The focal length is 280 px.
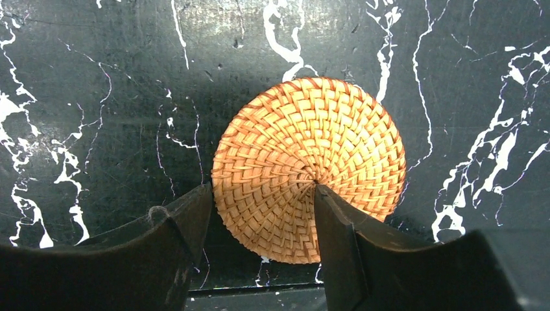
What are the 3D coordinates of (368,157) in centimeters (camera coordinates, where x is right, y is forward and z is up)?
(4.9, 14.8, 0.0)

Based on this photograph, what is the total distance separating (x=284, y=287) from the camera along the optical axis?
0.181 metres

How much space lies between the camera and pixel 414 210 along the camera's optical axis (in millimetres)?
175

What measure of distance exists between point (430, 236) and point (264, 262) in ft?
0.360

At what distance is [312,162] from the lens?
0.481ft

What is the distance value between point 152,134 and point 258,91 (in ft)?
0.186

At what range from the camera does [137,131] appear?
0.453ft

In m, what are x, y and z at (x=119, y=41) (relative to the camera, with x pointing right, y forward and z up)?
(-0.071, 0.126, 0.053)

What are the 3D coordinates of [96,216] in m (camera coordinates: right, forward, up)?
(-0.095, 0.148, -0.031)

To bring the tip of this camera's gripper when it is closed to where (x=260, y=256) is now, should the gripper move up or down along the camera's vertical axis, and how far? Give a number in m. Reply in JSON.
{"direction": "down", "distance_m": 0.042}

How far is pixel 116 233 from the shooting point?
83mm

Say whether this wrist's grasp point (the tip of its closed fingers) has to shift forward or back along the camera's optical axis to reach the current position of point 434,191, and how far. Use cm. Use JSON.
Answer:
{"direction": "forward", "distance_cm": 2.4}

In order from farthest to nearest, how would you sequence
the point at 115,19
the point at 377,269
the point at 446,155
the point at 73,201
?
the point at 446,155 > the point at 73,201 > the point at 115,19 > the point at 377,269

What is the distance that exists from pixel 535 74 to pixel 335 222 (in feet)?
0.518

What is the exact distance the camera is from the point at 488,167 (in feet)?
0.569

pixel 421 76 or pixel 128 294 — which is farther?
pixel 421 76

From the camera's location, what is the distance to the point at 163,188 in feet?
0.488

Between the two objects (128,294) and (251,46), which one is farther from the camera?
(251,46)

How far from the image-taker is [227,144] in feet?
0.462

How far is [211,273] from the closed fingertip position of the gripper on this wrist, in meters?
0.063

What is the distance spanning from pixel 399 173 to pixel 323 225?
6.0 cm

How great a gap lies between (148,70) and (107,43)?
0.066 feet

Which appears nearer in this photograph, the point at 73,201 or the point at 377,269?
the point at 377,269

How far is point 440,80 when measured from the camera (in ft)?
0.500

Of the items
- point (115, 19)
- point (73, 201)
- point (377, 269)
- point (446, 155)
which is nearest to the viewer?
point (377, 269)

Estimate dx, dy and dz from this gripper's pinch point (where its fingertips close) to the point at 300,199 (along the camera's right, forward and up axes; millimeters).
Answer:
(21, 3, -4)

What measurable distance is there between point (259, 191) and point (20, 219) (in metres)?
0.124
